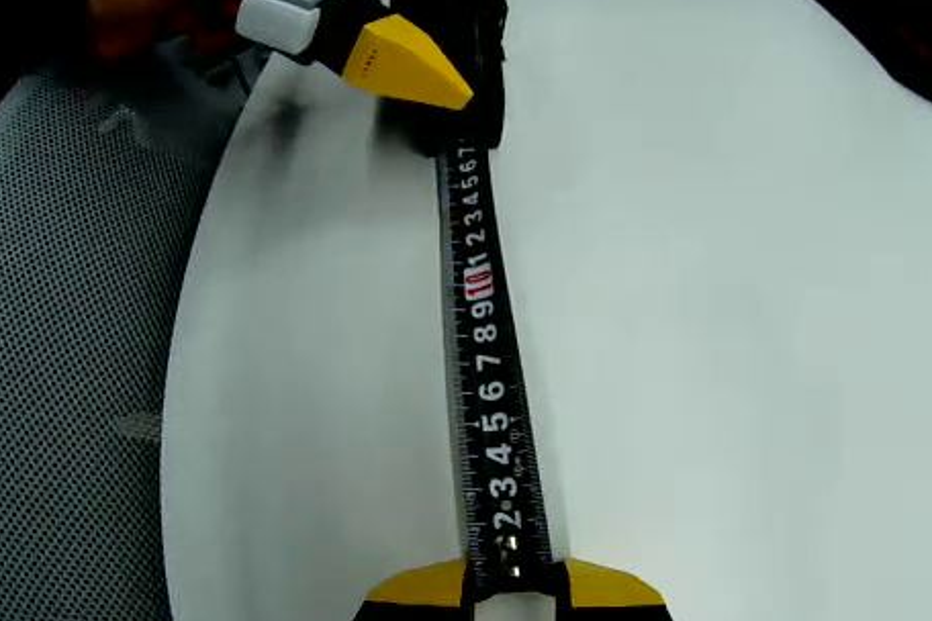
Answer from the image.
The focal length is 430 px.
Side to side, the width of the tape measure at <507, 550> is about 0.8 in.
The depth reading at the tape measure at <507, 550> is 4.3 in.
